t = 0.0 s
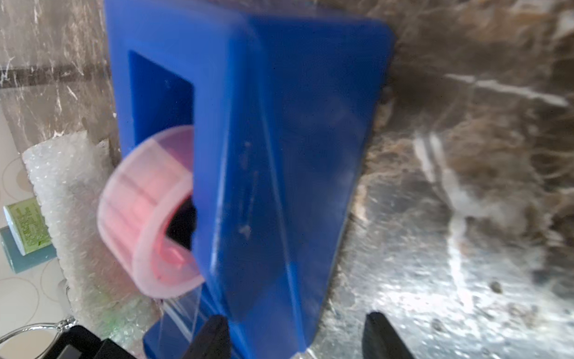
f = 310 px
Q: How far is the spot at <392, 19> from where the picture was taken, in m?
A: Roughly 0.098 m from the viewpoint.
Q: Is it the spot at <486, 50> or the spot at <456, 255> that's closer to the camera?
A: The spot at <486, 50> is in front.
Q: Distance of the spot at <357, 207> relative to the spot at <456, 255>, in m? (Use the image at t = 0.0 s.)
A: 0.039 m or so.
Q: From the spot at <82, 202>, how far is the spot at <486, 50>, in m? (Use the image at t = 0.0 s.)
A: Looks like 0.308 m.
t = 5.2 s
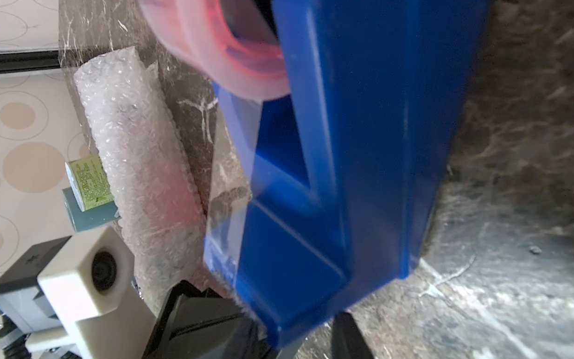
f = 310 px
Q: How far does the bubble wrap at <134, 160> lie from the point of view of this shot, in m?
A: I'd say 0.255 m.
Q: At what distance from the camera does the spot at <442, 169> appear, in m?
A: 0.104 m from the camera.
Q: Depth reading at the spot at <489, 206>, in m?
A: Approximately 0.101 m.
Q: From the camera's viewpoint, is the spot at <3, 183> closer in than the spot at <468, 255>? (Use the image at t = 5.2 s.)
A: No
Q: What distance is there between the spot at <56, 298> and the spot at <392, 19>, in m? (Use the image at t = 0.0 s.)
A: They're about 0.891 m apart.
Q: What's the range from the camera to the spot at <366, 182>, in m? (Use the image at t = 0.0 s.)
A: Around 0.124 m.
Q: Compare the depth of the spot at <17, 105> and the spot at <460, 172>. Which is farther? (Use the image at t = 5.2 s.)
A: That's the spot at <17, 105>.
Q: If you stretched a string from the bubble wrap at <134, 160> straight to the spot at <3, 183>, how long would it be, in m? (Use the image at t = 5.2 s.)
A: approx 0.613 m
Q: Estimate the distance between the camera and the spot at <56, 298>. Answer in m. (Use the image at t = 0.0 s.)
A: The camera is 0.735 m from the spot at <56, 298>.
